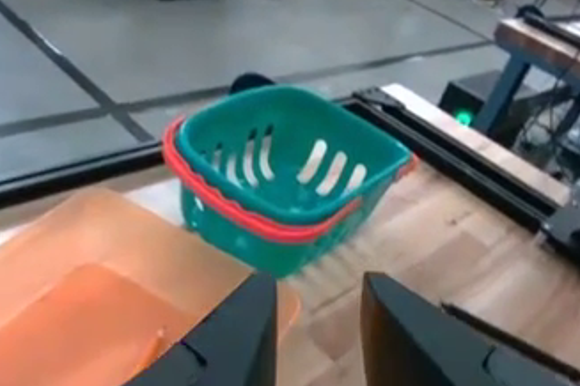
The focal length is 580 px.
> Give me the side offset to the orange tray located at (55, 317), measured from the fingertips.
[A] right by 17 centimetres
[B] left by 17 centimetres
[B]
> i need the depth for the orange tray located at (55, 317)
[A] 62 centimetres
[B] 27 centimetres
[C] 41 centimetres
[C]
